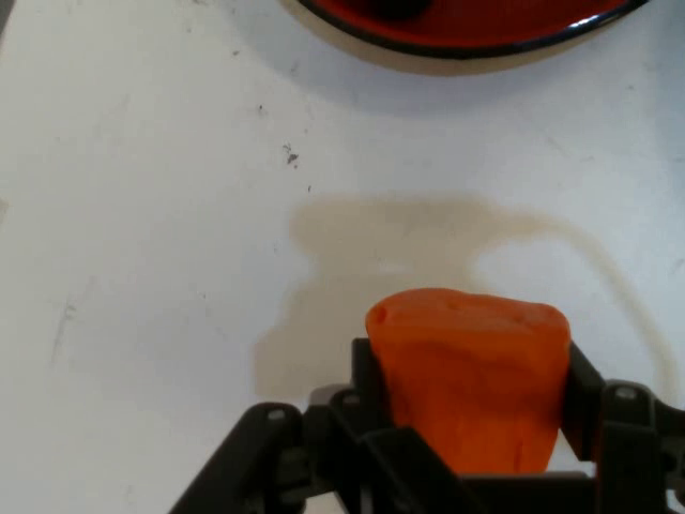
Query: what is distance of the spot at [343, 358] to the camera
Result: 33 centimeters
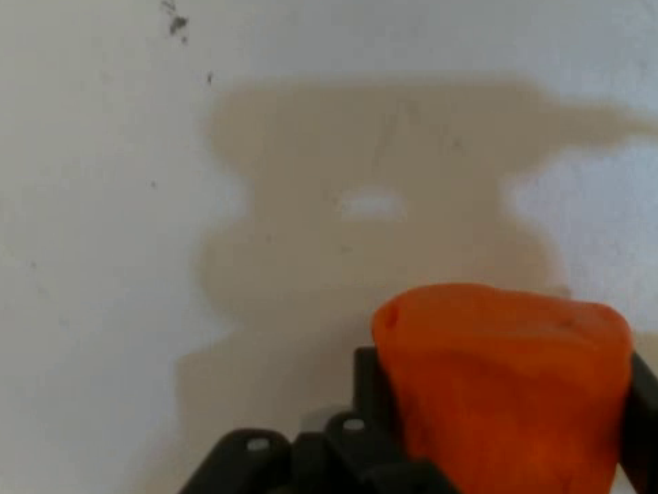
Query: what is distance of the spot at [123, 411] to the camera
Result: 26 centimeters
